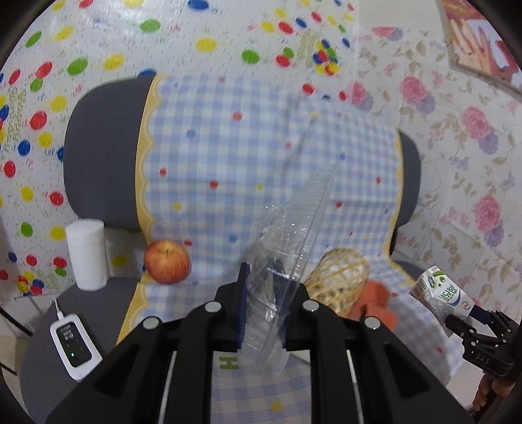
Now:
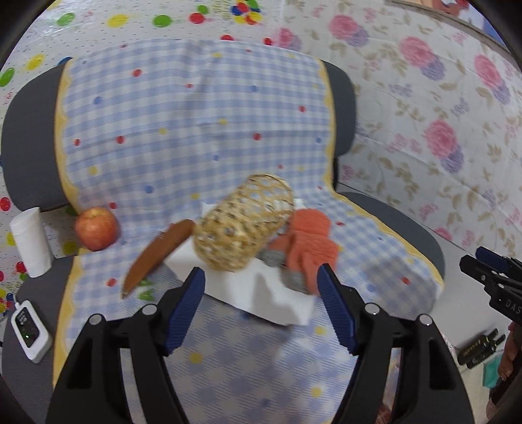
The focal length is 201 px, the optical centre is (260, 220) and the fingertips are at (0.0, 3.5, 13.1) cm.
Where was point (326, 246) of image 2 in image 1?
[387, 317]
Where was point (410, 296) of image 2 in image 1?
[441, 363]
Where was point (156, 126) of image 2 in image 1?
[253, 180]
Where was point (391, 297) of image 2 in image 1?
[426, 364]
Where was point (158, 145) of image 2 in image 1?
[252, 199]
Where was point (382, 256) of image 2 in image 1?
[425, 328]
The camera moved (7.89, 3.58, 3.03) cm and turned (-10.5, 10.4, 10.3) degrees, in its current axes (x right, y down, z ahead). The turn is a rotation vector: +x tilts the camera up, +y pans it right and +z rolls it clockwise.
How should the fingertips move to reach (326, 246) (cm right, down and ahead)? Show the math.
Match in image 1: (387, 317)
Lens distortion: too large to triangulate
Estimated depth ≈ 24.8 cm
Right of the camera ≈ 8.5 cm
Down from the camera ≈ 3.3 cm
From the fingertips = (right, down, depth) - fingertips = (8.5, 3.3, 24.8) - (0.0, 3.5, 13.1) = (8.5, -0.2, 11.7) cm
Would closing now pinch that exact spot? no
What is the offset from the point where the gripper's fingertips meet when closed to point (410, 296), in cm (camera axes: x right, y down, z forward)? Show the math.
Match in image 1: (441, 363)
Lens distortion: too large to triangulate
Estimated depth ≈ 21.4 cm
Right of the camera ≈ 21.6 cm
Down from the camera ≈ 11.0 cm
From the fingertips = (right, down, depth) - fingertips = (21.6, 11.0, 21.4) - (0.0, 3.5, 13.1) = (21.6, 7.5, 8.3) cm
Would closing now pinch that exact spot? no
